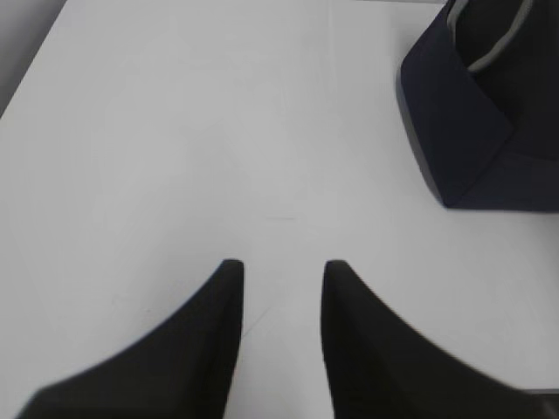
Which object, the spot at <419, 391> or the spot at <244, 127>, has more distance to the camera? The spot at <244, 127>
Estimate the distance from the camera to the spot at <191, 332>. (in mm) 79 millimeters
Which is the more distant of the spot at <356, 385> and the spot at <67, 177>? The spot at <67, 177>
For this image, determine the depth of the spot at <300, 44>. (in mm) 597 millimeters
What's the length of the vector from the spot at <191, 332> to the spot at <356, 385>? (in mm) 32 millimeters
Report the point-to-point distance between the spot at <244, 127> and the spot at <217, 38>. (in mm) 176 millimeters
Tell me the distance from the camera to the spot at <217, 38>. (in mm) 596 millimeters
